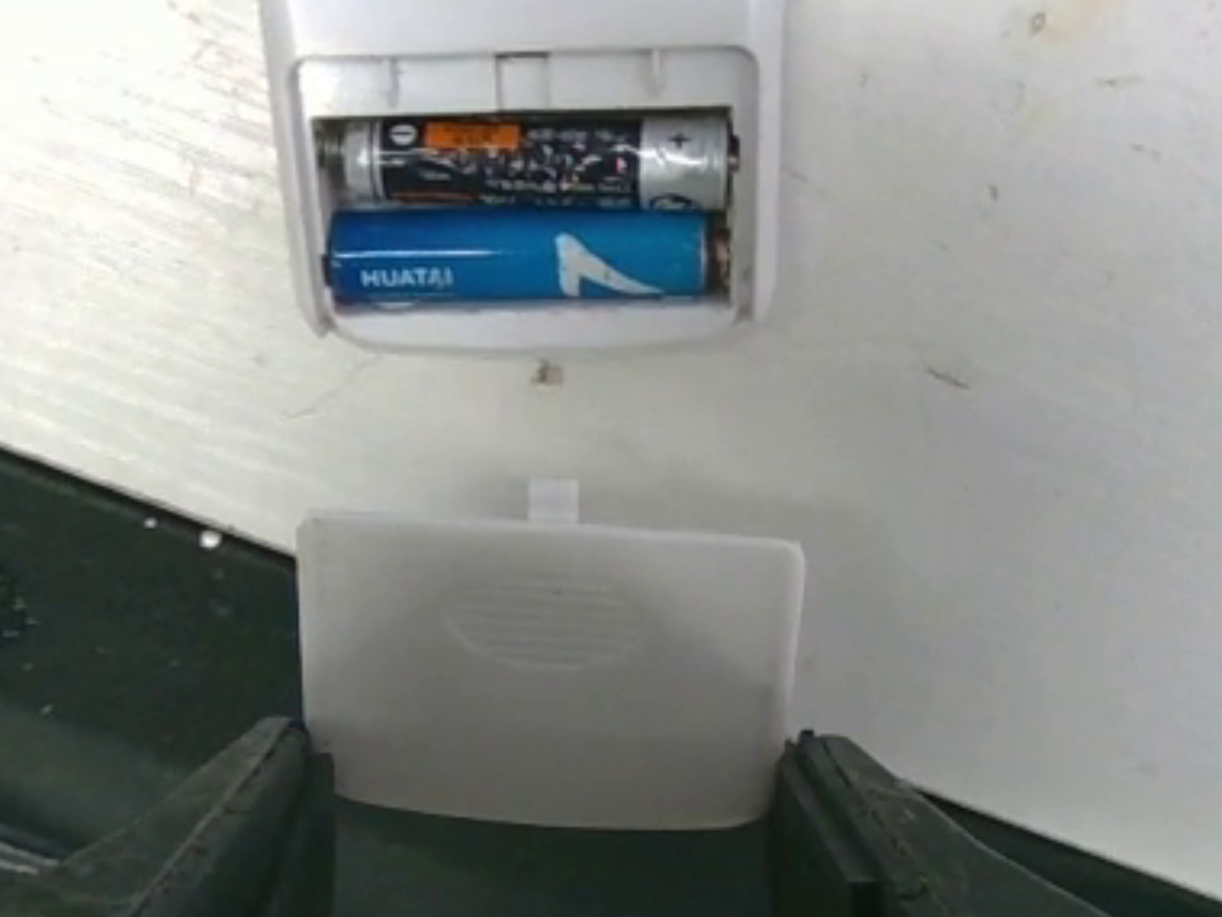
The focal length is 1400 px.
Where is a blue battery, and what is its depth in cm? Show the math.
Location: (403, 255)
Opposite edges: (326, 257), (721, 257)
Span in the image = 721 - 326 = 395 px
True span ≈ 4.4 cm
Depth = focal length * true span / span in the image = 1400 * 4.4 / 395 = 15.6 cm
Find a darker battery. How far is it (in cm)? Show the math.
Location: (554, 162)
Opposite edges: (323, 155), (734, 163)
Span in the image = sqrt((734 - 323)^2 + (163 - 155)^2) = 411 px
True span ≈ 4.5 cm
Depth = focal length * true span / span in the image = 1400 * 4.5 / 411 = 15.3 cm
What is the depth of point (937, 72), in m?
0.159
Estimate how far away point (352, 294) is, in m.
0.158
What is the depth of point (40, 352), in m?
0.176
